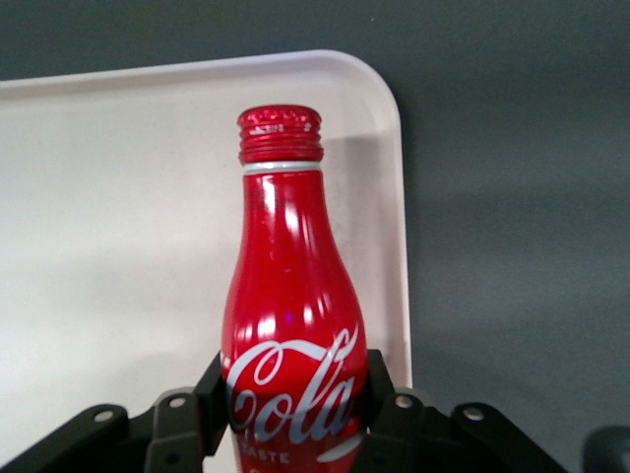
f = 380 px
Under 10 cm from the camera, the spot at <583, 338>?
nope
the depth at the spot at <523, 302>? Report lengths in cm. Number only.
18
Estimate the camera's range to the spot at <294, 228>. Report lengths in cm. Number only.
12
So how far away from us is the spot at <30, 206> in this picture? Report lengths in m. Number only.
0.19
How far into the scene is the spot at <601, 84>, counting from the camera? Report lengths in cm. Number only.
17
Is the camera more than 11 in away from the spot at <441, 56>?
nope
